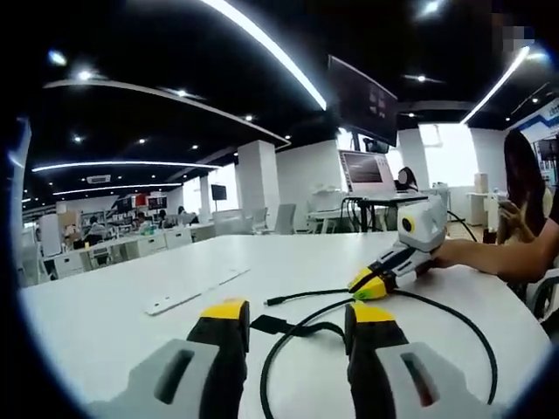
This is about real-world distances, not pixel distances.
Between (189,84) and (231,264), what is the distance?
9.600ft

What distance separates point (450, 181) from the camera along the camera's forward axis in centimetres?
329.6

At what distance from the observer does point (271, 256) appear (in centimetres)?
57.5

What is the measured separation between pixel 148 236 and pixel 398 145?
532.8 centimetres

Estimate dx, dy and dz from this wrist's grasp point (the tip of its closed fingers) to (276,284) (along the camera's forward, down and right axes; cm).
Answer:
(23.4, 9.0, -3.2)

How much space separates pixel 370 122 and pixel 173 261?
107.6 cm

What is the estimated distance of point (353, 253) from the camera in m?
0.503

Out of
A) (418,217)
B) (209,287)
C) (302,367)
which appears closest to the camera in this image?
(302,367)

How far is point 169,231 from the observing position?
6.184 ft

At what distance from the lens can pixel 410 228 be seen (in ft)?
0.758

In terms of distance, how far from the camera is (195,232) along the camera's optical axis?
2.393m

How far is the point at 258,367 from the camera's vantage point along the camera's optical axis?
0.457ft

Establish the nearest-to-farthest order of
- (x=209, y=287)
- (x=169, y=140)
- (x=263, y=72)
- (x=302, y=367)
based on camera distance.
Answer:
(x=302, y=367), (x=209, y=287), (x=263, y=72), (x=169, y=140)

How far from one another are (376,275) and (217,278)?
0.352m

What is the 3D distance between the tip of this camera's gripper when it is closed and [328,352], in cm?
10.9

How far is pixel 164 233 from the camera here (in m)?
1.818

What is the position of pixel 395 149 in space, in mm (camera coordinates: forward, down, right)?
(3980, -1663, 2582)

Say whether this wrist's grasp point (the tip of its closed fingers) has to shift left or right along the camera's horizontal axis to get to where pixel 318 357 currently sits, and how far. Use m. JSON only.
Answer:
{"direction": "right", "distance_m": 0.028}

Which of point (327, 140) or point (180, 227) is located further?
point (327, 140)

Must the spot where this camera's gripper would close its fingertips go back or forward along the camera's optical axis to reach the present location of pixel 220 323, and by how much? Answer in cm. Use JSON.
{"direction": "back", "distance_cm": 5.2}

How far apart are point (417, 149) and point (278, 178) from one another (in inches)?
159.54

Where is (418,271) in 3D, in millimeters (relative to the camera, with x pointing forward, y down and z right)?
(213, 81, 181)

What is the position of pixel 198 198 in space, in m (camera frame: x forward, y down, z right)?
(5.572, -0.552, -3.159)

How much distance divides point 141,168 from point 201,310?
6.281 meters

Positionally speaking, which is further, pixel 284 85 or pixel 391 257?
pixel 284 85

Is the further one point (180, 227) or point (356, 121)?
point (180, 227)

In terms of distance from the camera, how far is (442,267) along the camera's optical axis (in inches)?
9.20
